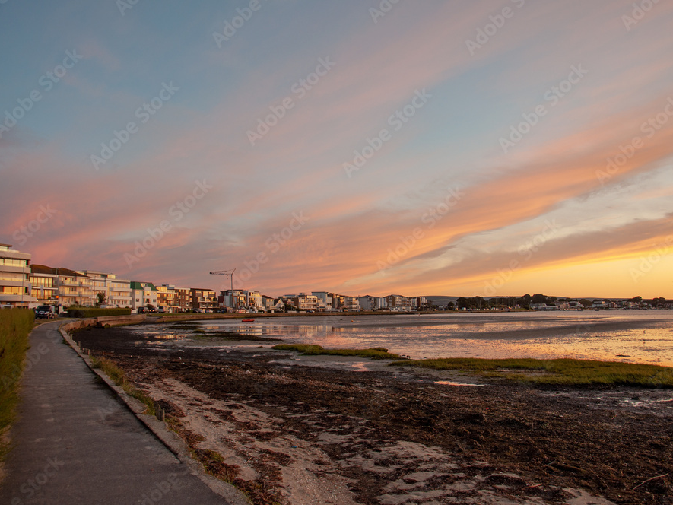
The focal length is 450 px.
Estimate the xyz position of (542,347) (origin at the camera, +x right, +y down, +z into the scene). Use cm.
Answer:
(2011, 931, 4358)

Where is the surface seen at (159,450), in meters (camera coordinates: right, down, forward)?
(-3.42, 3.84, 8.58)

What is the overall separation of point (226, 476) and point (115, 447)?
240cm

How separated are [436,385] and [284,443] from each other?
11.5 meters

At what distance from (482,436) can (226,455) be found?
6704 mm

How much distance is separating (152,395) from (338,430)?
7.72 metres

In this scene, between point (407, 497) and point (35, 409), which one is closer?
point (407, 497)

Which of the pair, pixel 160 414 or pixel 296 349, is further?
pixel 296 349

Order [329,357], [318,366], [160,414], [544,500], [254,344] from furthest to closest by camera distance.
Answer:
[254,344]
[329,357]
[318,366]
[160,414]
[544,500]

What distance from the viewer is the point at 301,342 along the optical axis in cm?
5040

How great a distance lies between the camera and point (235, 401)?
16.6 meters

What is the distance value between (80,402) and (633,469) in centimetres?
1400

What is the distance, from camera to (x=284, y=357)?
112ft

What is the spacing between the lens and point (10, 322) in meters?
16.9

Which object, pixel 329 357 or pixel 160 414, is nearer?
pixel 160 414

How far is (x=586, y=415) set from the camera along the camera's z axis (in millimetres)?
14960

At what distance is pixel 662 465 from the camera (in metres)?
10.0

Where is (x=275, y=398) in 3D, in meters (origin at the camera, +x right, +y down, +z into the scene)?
(-2.36, 5.66, 17.20)

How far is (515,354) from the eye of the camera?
1437 inches

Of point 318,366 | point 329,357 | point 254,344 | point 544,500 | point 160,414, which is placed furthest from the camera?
point 254,344

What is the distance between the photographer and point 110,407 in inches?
476

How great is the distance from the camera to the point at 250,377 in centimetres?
2238

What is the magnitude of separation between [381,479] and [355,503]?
1.33 m
